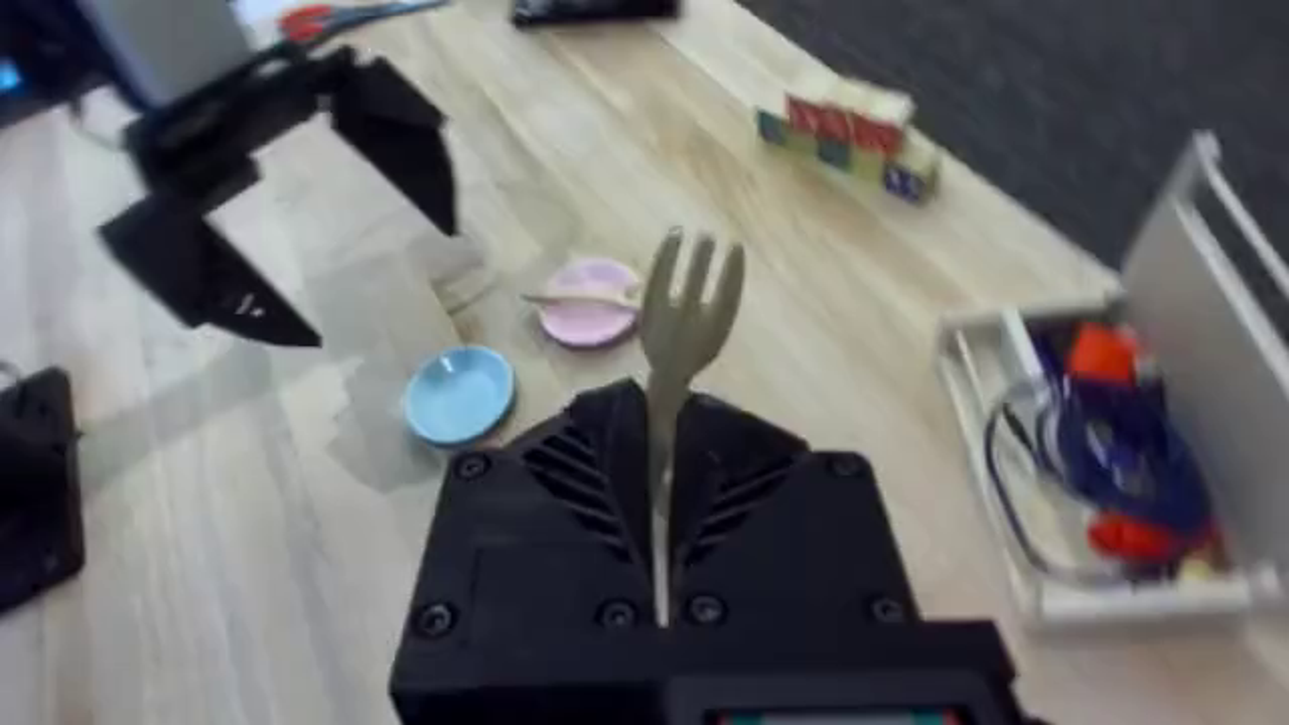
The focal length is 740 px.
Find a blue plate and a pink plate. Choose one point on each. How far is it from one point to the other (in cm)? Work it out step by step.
Blue plate: at (458, 395), depth ≈ 52.6 cm
Pink plate: at (585, 323), depth ≈ 54.5 cm
Gap in the image plane ≈ 10.3 cm
Depth gap = 54.5 − 52.6 = 1.9 cm
Straight-line distance = √(gap in the image plane² + depth gap²) = √(10.3² + 1.9²) = 10.5 cm
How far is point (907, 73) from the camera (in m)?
2.04
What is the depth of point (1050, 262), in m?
0.52
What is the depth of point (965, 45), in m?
2.01
